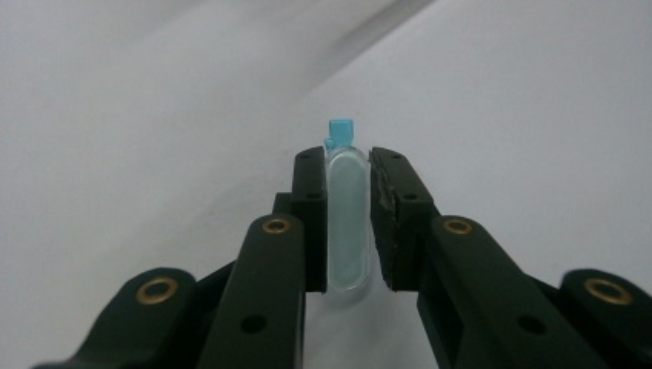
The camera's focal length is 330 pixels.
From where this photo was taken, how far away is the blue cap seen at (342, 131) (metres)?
0.101
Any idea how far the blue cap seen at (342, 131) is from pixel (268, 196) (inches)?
1.7
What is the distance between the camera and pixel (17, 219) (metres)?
0.126
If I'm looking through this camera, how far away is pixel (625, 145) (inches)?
5.3
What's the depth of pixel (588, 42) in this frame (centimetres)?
15.2
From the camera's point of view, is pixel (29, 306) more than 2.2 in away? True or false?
true
